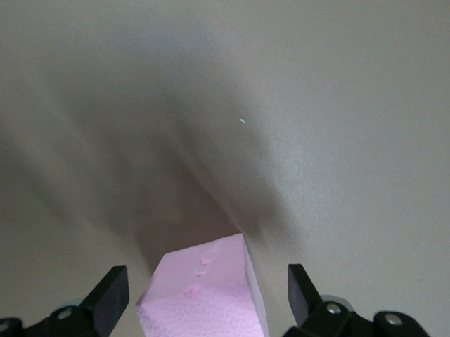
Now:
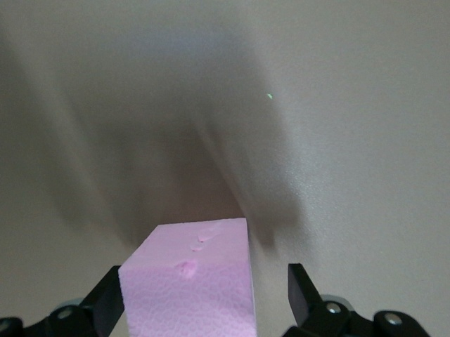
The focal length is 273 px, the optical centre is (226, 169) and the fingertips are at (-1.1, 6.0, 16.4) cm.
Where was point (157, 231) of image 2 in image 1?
[164, 261]
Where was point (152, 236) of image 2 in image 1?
[161, 267]
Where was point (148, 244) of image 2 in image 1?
[158, 276]
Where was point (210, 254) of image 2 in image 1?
[213, 276]
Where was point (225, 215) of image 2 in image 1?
[222, 233]
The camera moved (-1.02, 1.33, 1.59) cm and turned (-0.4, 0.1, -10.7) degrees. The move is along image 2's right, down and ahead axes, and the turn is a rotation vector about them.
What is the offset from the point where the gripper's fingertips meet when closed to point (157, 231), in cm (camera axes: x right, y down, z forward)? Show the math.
In image 1: (164, 261)
Lens distortion: small
Corrected for the turn = (164, 261) rotated by (0.4, -0.1, 10.7) degrees = (148, 246)
Shift in y = 246 - 231 = 15 px
Pixels from centre = 246 - 169 = 77 px
Depth = (focal length * move down - pixels from centre * move ahead) / shift = (273 * 1.33 - 77 * 1.59) / 15 = (363.09 - 122.43) / 15 = 240.66 / 15 = 16.0 cm
Right of the camera = (x - centre x) * depth / focal length = (157 - 226) * 16.0 / 273 = -4.0 cm
Down from the camera = (y - centre y) * depth / focal length = (231 - 169) * 16.0 / 273 = 3.6 cm
Offset = (right, down, depth) - fingertips = (-4.0, 3.6, 16.0) - (-1.1, 6.0, 16.4) = (-2.9, -2.4, -0.4) cm
Would closing now pinch that exact spot? no
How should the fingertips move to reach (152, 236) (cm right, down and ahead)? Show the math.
In image 1: (161, 267)
Lens distortion: small
Corrected for the turn = (161, 267) rotated by (0.4, -0.1, 10.7) degrees = (144, 251)
Shift in y = 251 - 236 = 15 px
Pixels from centre = 251 - 169 = 82 px
Depth = (focal length * move down - pixels from centre * move ahead) / shift = (273 * 1.33 - 82 * 1.59) / 15 = (363.09 - 130.38) / 15 = 232.71 / 15 = 15.5 cm
Right of the camera = (x - centre x) * depth / focal length = (152 - 226) * 15.5 / 273 = -4.2 cm
Down from the camera = (y - centre y) * depth / focal length = (236 - 169) * 15.5 / 273 = 3.8 cm
Offset = (right, down, depth) - fingertips = (-4.2, 3.8, 15.5) - (-1.1, 6.0, 16.4) = (-3.1, -2.2, -0.9) cm
Would closing now pinch that exact spot? no
